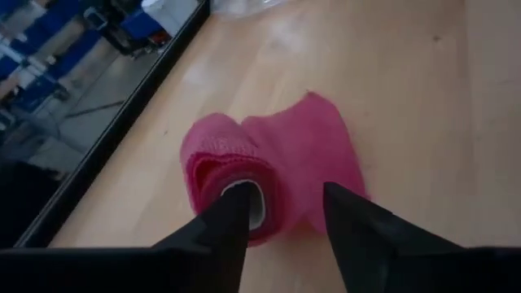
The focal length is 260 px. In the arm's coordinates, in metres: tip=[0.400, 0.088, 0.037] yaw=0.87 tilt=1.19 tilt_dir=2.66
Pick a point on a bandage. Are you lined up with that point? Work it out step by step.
Bandage: pixel (273, 176)
Where the gripper would land, going straight down: (317, 232)
Gap right in the image ≈ -0.003 m
Gap up in the image ≈ 0.007 m
Image right, in the arm's axes = (cos(yaw), sin(yaw)) = (cos(0.87), sin(0.87)) = (0.645, 0.764)
Image up, in the arm's axes = (-sin(yaw), cos(yaw)) = (-0.764, 0.645)
Move = gap right × image right + gap up × image up = -0.003 × (0.645, 0.764) + 0.007 × (-0.764, 0.645) = (-0.007, 0.002) m
Target = tip + move = (0.400, 0.088) + (-0.007, 0.002) = (0.393, 0.090) m
Length of the move = √((-0.007)² + 0.002²) = 0.007 m
Lined up (within 0.02 m)? 0.007 < 0.02, so yes
